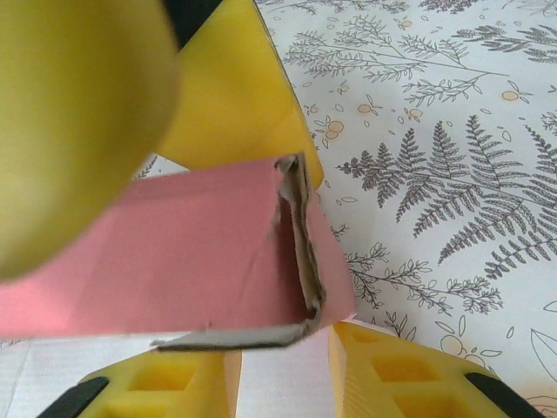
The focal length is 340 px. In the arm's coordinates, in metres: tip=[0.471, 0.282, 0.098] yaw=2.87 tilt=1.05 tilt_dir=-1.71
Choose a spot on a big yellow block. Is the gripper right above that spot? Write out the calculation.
Big yellow block: pixel (238, 113)
Spot straight below the gripper: (325, 377)
Gap right in the picture ≈ -0.005 m
Gap up in the picture ≈ 0.054 m
Picture right, in the arm's axes = (cos(yaw), sin(yaw)) = (cos(2.87), sin(2.87)) = (-0.963, 0.268)
Picture up, in the arm's axes = (-sin(yaw), cos(yaw)) = (-0.268, -0.963)
Move = gap right × picture right + gap up × picture up = -0.005 × (-0.963, 0.268) + 0.054 × (-0.268, -0.963) = (-0.010, -0.053) m
New position = tip + move = (0.471, 0.282) + (-0.010, -0.053) = (0.461, 0.229) m
Length of the move = √((-0.010)² + (-0.053)²) = 0.054 m
Lined up (within 0.02 m)? 0.054 ≥ 0.02, so no
